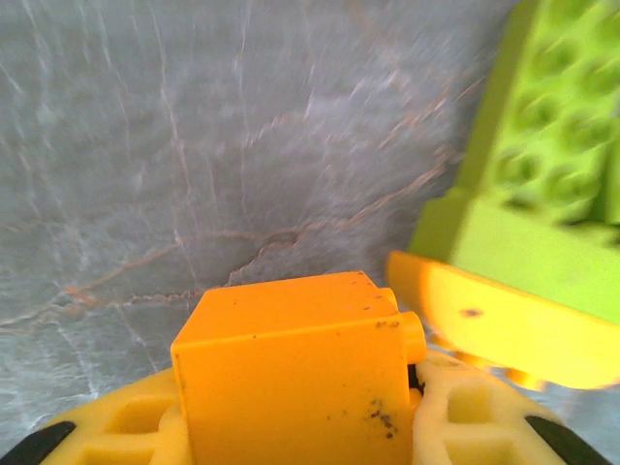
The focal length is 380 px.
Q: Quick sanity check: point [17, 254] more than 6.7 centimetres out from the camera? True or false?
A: True.
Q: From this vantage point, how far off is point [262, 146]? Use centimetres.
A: About 12.0 centimetres.
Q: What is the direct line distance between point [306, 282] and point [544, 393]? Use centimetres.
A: About 10.1 centimetres.
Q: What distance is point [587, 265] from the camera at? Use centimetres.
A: About 9.7 centimetres.
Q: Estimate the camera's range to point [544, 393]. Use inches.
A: About 5.2 inches.
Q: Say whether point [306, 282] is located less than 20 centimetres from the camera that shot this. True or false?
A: True.
